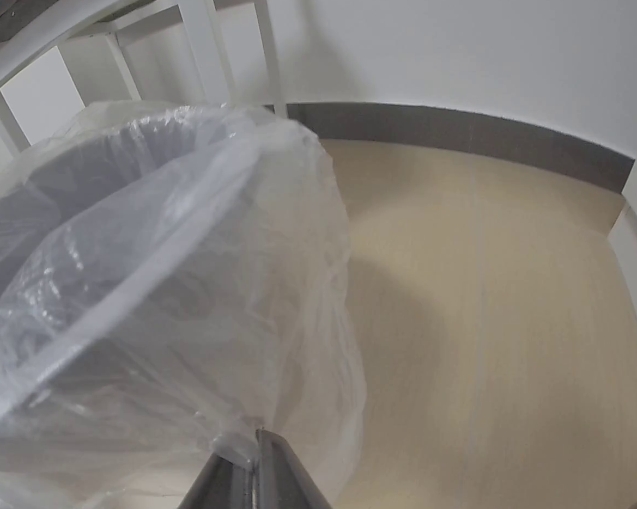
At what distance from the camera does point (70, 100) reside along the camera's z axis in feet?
1.570

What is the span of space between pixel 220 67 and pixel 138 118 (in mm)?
113

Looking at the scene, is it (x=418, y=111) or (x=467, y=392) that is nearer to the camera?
(x=467, y=392)

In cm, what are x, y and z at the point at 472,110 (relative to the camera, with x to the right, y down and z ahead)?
(34.1, -31.0, 56.9)

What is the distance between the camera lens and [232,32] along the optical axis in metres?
0.576

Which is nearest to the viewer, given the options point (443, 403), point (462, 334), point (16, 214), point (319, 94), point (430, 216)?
point (16, 214)

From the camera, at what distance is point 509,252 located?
393 millimetres

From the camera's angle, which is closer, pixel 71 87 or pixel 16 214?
pixel 16 214

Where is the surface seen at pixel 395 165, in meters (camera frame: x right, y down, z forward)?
(0.163, -0.184, 0.592)

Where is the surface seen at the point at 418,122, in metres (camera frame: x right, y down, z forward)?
(0.235, -0.300, 0.626)

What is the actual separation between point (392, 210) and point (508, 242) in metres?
0.188

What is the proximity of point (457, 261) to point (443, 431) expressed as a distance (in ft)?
0.749

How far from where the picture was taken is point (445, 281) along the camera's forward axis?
0.359 meters

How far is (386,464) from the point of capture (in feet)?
0.683

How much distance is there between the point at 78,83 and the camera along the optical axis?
455 millimetres

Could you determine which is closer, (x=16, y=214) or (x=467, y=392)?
(x=16, y=214)

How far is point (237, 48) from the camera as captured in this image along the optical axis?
602 mm

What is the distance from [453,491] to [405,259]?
0.275 meters

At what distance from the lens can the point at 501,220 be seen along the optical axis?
0.450 metres

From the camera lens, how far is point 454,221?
0.451 m

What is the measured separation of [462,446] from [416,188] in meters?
0.426

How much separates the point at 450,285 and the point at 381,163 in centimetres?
34.2

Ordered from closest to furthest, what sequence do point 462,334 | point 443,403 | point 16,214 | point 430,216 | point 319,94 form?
point 16,214 → point 443,403 → point 462,334 → point 430,216 → point 319,94
